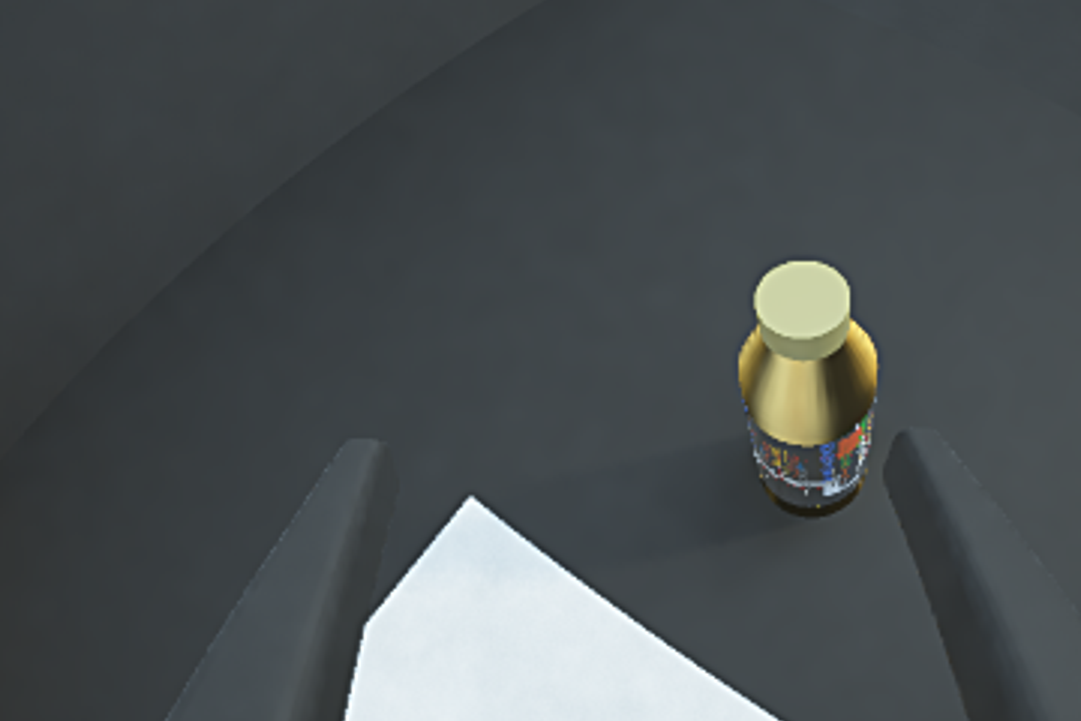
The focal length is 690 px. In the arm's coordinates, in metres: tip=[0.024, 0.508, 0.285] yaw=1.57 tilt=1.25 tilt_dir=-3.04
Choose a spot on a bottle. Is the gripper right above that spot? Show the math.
Bottle: pixel (809, 389)
Where the gripper would land if lowered straight down: (758, 660)
Error right in the image ≈ 0.033 m
Error up in the image ≈ 0.068 m
Image right, in the arm's axes = (cos(yaw), sin(yaw)) = (cos(1.57), sin(1.57)) = (0.001, 1.000)
Image up, in the arm's axes = (-sin(yaw), cos(yaw)) = (-1.000, 0.001)
Move = error right · image right + error up · image up = 0.033 · (0.001, 1.000) + 0.068 · (-1.000, 0.001) = (-0.068, 0.033) m
Goal = tip + move = (0.024, 0.508) + (-0.068, 0.033) = (-0.044, 0.541) m
Distance to move = √((-0.068)² + 0.033²) = 0.076 m
Lined up (within 0.02 m)? 0.076 ≥ 0.02, so no
